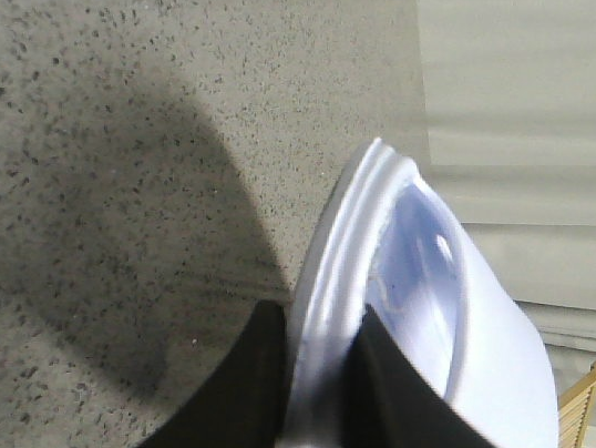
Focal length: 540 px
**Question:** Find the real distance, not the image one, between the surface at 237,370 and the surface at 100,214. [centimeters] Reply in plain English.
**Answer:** Measured in 3D, the distance from the surface at 237,370 to the surface at 100,214 is 10.7 centimeters.

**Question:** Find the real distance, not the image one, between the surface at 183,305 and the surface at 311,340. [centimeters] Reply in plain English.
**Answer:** Measured in 3D, the distance from the surface at 183,305 to the surface at 311,340 is 13.6 centimeters.

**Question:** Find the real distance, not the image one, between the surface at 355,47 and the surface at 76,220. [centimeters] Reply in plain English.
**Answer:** Measured in 3D, the distance from the surface at 355,47 to the surface at 76,220 is 28.3 centimeters.

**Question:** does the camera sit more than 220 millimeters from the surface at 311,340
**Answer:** No

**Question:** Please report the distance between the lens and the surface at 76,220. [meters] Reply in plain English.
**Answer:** The surface at 76,220 appears at a camera distance of 0.167 meters.

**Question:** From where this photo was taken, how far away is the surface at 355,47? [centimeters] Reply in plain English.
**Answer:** The surface at 355,47 has a depth from the camera of 39.5 centimeters.

